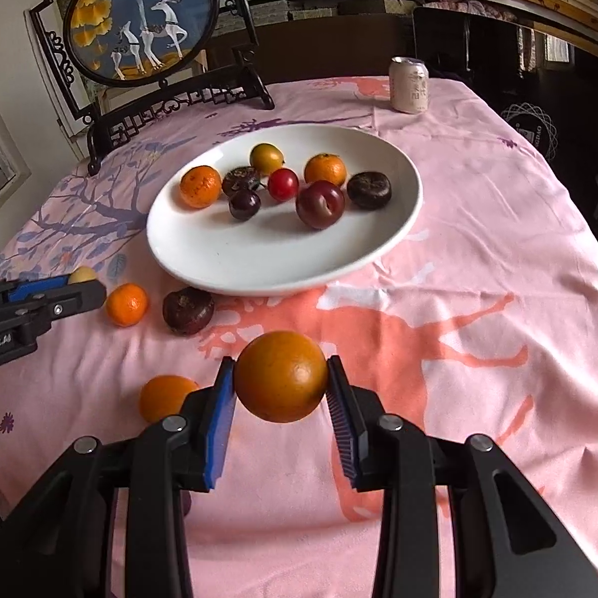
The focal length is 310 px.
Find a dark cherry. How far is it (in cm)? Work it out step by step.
Pixel: (244, 203)
Opposite edges: (233, 215), (255, 193)
Apparent size = √((255 − 233)² + (215 − 193)²) = 31 px
Actual size ≈ 2.9 cm
Distance = focal length × actual size ÷ apparent size = 310 × 2.9 ÷ 31 = 29.0 cm
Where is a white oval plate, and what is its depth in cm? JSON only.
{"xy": [263, 255], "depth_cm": 25.1}
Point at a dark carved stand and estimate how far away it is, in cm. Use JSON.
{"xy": [233, 83], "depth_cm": 52.0}
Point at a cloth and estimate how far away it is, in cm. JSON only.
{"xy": [494, 323], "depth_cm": 17.6}
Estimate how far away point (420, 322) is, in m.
0.19
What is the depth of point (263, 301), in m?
0.23
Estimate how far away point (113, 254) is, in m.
0.31
